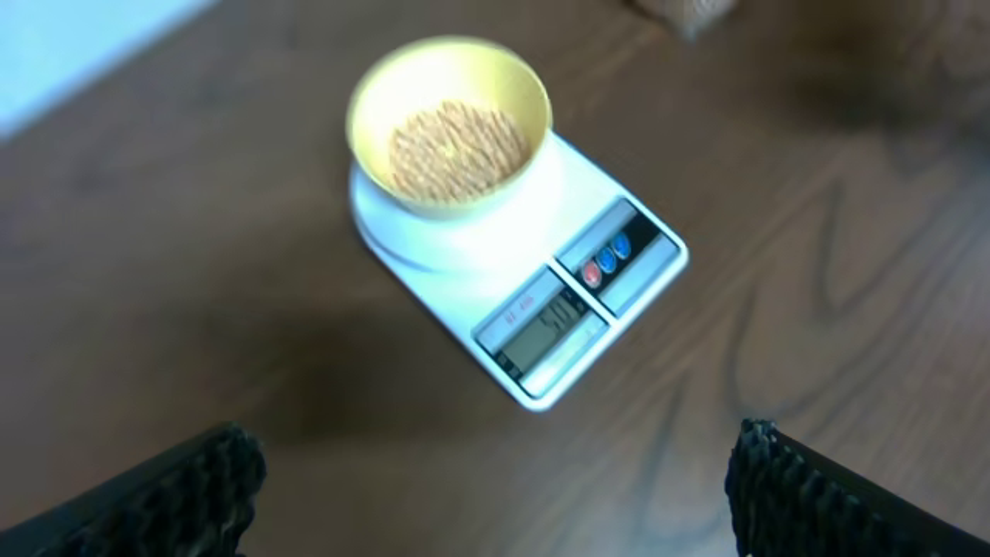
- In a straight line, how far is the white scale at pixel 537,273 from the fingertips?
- 23.0 centimeters
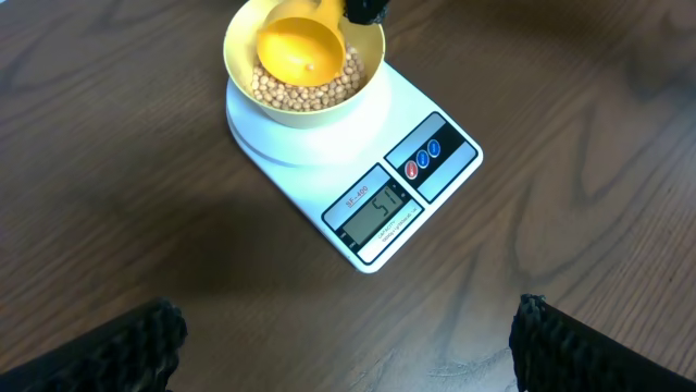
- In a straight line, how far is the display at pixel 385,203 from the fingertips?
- 19.8 centimeters
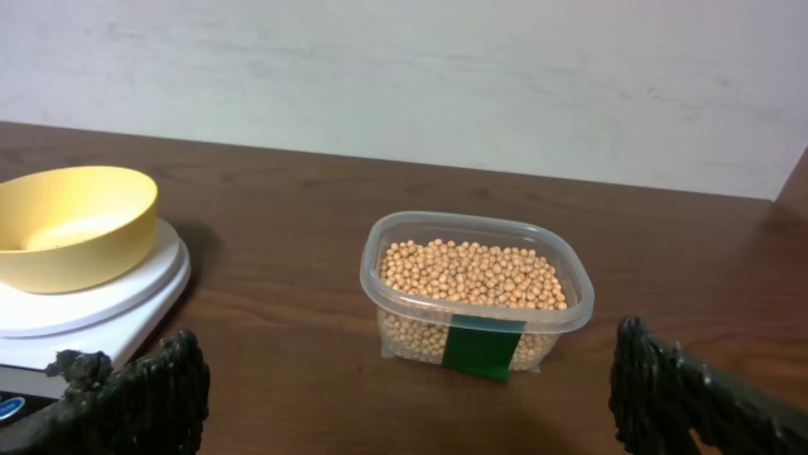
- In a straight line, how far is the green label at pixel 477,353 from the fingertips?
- 20.0 centimeters
